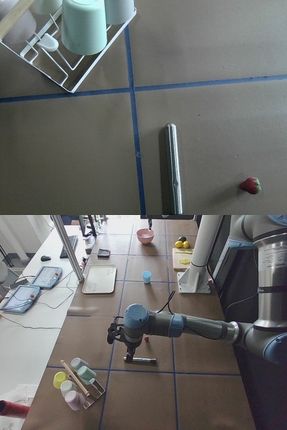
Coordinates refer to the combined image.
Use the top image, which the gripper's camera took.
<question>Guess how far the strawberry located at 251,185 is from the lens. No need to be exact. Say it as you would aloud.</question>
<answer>sixteen inches</answer>
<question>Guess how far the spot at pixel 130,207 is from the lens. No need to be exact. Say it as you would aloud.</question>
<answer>sixteen inches</answer>
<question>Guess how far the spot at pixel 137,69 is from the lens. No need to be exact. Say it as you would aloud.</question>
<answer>seventeen inches</answer>
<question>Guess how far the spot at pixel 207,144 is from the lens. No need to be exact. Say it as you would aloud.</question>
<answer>seventeen inches</answer>
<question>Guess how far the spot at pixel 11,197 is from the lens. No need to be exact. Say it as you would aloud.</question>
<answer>sixteen inches</answer>
